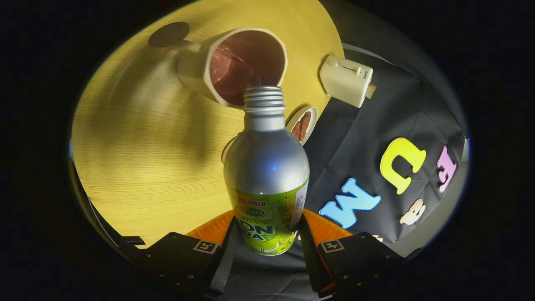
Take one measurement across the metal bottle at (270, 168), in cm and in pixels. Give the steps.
Real span ≈ 5.9 cm
Edges: (225, 181), (307, 158)
Span in pixels = √((307 − 225)² + (181 − 158)²) = 85 px
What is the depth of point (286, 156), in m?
0.08
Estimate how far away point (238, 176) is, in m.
0.08
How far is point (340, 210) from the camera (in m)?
0.69
